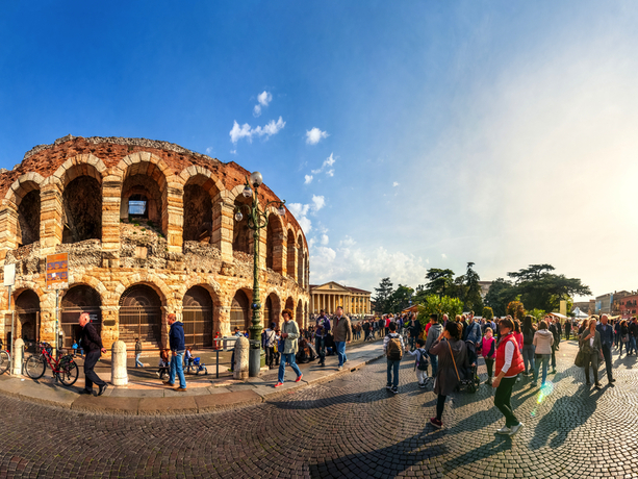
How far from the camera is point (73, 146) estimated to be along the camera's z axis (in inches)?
519

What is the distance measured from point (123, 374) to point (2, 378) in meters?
3.83

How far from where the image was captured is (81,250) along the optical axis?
39.3 ft

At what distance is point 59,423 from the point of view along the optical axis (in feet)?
16.1

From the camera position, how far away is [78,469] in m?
3.56

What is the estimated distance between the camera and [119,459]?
151 inches

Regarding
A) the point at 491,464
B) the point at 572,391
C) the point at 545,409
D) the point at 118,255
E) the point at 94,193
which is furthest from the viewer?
the point at 94,193

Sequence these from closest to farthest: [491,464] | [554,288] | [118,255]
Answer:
[491,464]
[118,255]
[554,288]

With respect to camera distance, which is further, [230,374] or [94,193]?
[94,193]

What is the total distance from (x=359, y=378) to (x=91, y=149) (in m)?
14.7

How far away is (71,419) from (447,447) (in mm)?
6195

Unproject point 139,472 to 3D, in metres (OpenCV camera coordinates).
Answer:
(-2.20, 2.84, 3.59)

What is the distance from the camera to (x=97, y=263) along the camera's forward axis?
1206 cm

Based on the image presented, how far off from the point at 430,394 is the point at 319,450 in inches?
155

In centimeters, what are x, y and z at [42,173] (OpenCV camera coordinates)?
(-1273, -302, 1309)

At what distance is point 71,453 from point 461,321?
1061 centimetres

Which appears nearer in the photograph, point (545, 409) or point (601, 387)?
point (545, 409)

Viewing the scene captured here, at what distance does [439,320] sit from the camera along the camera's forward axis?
60.8ft

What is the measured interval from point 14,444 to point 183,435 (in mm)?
2329

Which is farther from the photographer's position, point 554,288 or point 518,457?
point 554,288

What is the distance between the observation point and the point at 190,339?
45.4 feet

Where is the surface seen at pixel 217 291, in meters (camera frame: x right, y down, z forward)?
(-4.90, 2.45, 14.23)

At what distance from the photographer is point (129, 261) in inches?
490
